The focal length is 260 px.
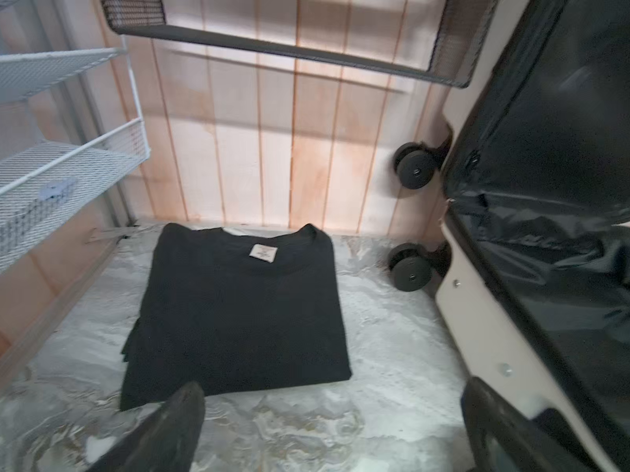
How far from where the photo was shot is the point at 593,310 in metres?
0.348

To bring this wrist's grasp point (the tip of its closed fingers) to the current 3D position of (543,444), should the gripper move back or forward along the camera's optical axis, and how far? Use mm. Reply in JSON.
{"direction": "back", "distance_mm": 34}

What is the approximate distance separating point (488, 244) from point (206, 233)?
1.406 feet

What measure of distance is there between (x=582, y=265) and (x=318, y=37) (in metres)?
0.534

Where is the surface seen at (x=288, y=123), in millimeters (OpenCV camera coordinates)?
(-41, -163, 423)

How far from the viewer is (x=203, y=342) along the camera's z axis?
0.278 metres

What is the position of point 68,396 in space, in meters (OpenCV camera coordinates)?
(-0.225, 0.138, 0.254)

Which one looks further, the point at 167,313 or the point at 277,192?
the point at 277,192

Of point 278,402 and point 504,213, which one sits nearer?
point 278,402

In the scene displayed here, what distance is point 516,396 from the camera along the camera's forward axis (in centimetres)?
21.2

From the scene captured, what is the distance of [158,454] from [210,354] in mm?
216

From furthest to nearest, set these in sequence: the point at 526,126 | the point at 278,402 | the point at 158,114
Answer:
the point at 158,114 > the point at 526,126 > the point at 278,402

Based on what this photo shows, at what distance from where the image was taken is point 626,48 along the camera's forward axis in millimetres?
269

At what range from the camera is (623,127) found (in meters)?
0.318

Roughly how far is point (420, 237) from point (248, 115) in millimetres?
382

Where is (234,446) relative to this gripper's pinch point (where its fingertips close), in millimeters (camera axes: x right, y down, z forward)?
(-75, 118, 139)

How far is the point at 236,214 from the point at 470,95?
1.325 feet

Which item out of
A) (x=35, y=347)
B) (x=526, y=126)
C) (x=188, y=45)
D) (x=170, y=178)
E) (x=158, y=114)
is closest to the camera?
(x=35, y=347)

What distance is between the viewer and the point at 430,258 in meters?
0.367

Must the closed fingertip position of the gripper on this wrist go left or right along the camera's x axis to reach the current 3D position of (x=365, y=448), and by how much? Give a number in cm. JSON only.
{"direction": "right", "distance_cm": 4.1}

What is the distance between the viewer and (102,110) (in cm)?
39.2

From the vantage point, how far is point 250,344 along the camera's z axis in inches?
11.15

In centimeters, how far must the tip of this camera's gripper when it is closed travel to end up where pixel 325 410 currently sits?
19.7

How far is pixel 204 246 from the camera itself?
0.383 meters

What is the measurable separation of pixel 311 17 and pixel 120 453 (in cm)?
42.7

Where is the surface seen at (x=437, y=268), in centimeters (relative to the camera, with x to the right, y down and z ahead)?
(18.1, 4.6, 37.7)

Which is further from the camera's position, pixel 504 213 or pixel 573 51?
pixel 504 213
